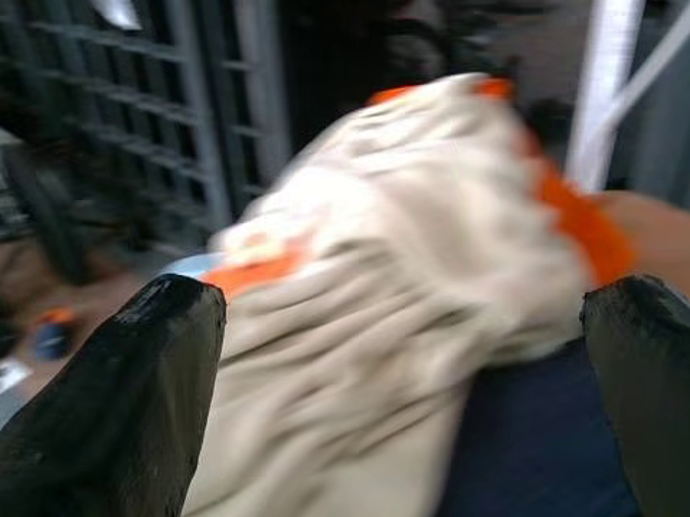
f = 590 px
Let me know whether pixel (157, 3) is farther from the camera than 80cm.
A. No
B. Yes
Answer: B
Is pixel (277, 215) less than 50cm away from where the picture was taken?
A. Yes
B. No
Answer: A
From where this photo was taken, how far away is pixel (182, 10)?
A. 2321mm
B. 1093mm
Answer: B
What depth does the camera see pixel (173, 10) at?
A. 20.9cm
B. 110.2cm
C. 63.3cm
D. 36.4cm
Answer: B
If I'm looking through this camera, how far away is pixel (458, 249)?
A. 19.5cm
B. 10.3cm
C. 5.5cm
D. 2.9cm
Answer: A
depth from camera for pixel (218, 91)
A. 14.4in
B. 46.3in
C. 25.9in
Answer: B
